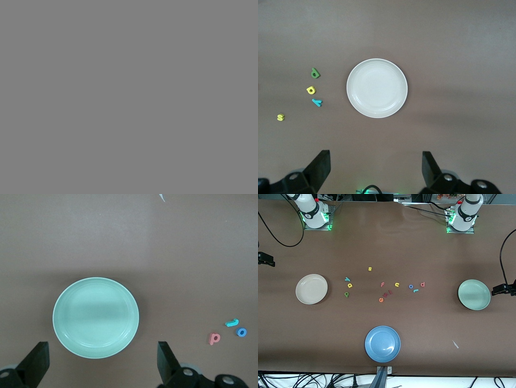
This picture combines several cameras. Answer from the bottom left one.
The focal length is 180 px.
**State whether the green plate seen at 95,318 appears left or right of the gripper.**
To reach the green plate seen at 95,318, the hand has to go left.

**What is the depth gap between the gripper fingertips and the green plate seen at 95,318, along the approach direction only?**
Looking down the gripper's axis, the fingertips are behind the green plate seen at 95,318 by 27.5 cm.

